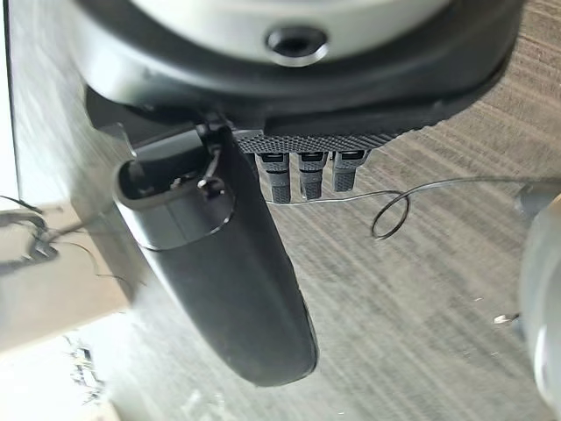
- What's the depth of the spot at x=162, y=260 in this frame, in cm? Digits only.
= 6.1
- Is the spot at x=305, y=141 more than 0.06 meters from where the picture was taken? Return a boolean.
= True
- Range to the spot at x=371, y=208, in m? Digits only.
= 0.619
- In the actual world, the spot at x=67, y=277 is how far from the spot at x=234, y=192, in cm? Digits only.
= 196.5
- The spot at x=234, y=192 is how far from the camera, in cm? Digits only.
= 6.1
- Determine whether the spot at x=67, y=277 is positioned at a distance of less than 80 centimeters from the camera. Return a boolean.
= False
